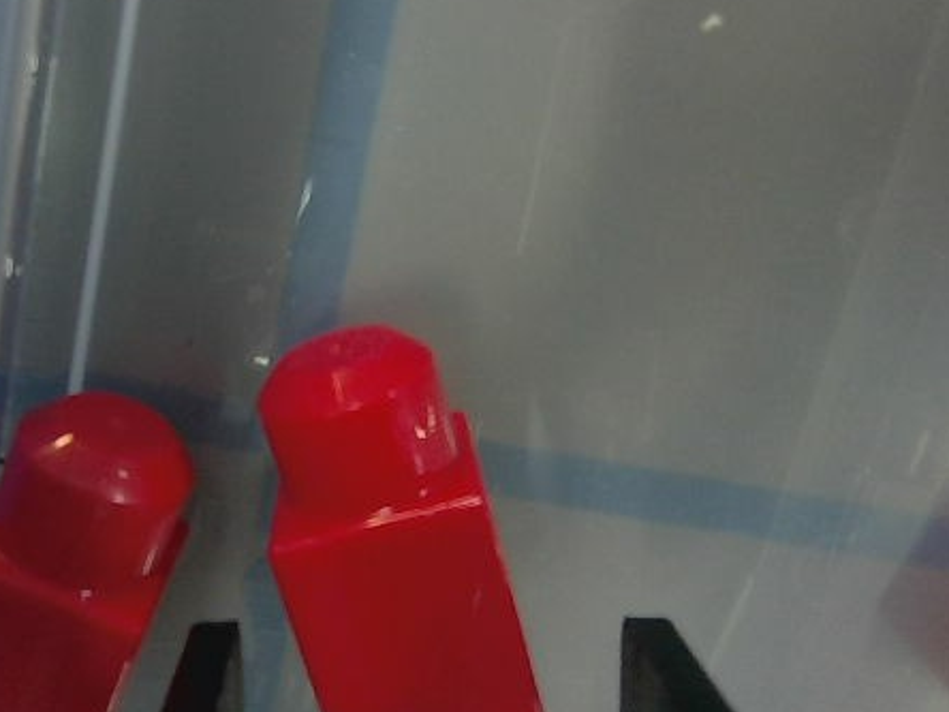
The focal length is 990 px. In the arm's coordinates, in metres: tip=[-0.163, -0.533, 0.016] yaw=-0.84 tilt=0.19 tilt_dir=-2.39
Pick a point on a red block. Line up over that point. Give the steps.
Red block: at (398, 597)
Where the gripper would land: (428, 668)
Error right in the image: about -0.006 m
Error up in the image: about 0.024 m
Image right, in the arm's axes = (cos(yaw), sin(yaw)) = (cos(-0.84), sin(-0.84)) = (0.667, -0.745)
Image up, in the arm's axes = (-sin(yaw), cos(yaw)) = (0.745, 0.667)
Move = error right * image right + error up * image up = -0.006 * (0.667, -0.745) + 0.024 * (0.745, 0.667) = (0.014, 0.020) m
Target = tip + move = (-0.163, -0.533) + (0.014, 0.020) = (-0.149, -0.513) m
Distance to move = sqrt(0.014^2 + 0.020^2) = 0.024 m
Already lined up (within 0.02 m)? 0.024 >= 0.02, so no
